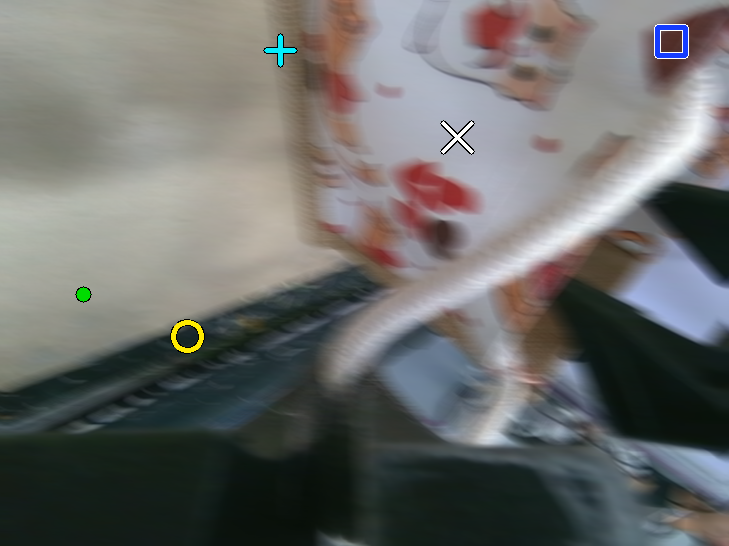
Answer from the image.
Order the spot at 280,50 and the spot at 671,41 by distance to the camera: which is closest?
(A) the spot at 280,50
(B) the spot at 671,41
B

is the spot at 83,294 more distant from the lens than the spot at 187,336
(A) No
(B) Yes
A

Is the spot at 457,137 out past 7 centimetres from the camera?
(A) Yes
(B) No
A

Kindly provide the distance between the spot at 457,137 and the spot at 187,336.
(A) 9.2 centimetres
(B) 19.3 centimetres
B

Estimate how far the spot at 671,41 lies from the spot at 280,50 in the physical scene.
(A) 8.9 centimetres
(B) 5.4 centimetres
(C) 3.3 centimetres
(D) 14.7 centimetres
D

